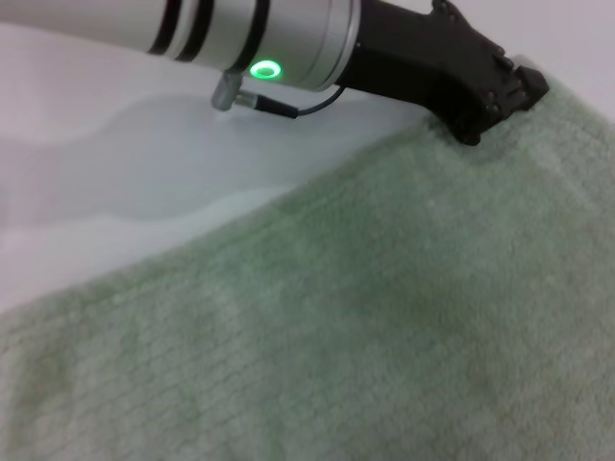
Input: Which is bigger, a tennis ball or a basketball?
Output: A basketball.
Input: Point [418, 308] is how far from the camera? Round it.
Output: ~29 cm
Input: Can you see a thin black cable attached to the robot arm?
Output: Yes, there is one.
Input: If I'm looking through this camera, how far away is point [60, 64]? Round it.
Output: ~40 cm
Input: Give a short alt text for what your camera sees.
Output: A robot arm with a black gripper reaches to the edge of a green cloth on a white surface.
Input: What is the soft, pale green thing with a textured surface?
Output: It looks like a towel or a similar piece of plush cloth.
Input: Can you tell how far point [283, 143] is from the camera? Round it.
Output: ~36 cm
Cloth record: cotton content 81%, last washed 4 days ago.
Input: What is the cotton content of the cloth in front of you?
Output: 81%
